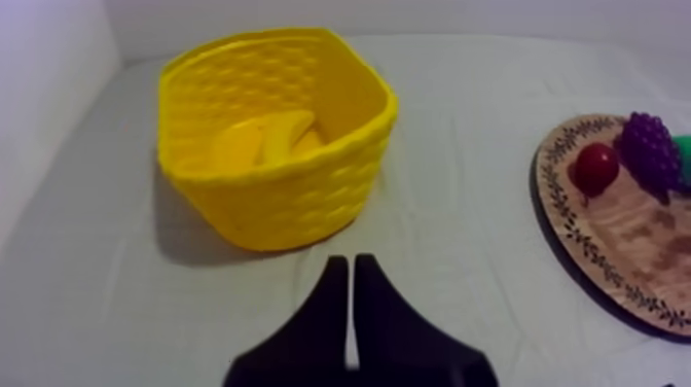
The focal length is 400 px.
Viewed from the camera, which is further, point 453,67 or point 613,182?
point 453,67

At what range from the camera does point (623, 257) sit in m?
0.313

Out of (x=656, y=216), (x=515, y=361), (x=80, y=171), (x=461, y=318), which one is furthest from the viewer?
(x=80, y=171)

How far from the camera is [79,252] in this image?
360mm

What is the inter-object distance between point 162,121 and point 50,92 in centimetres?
32.3

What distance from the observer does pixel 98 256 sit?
14.09 inches

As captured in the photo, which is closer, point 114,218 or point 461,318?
point 461,318

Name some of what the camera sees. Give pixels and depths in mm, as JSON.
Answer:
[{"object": "banana", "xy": [271, 139], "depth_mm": 457}]

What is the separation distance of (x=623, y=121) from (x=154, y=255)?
1.987 ft

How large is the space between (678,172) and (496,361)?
32.2 cm

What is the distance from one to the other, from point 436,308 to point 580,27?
2.177 feet

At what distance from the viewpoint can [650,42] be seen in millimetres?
638

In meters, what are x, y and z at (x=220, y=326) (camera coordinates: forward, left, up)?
(0.305, 0.103, -0.108)

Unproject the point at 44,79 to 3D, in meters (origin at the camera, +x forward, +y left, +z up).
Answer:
(0.442, 0.441, 0.171)

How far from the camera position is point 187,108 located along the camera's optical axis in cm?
40.1

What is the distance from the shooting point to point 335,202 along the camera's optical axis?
32.3 centimetres

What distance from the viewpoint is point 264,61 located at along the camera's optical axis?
1.439ft

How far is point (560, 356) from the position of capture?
0.259 m
